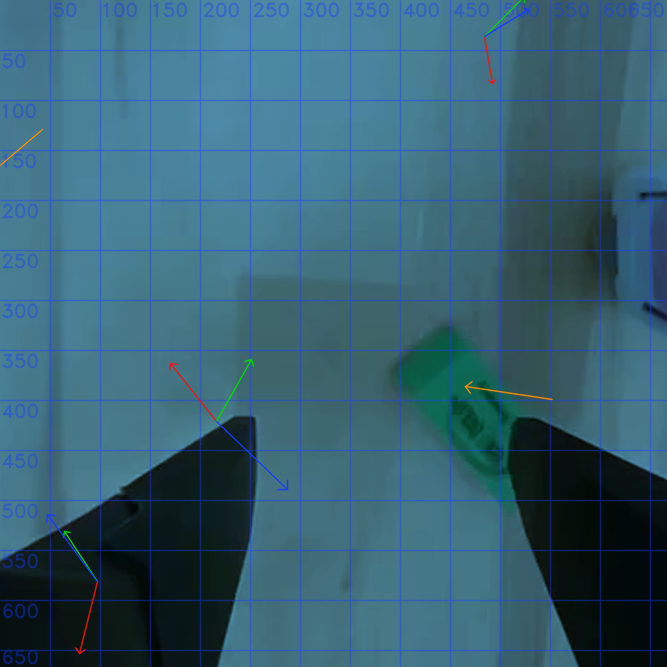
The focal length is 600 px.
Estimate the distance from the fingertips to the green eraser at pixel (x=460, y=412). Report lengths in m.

0.052

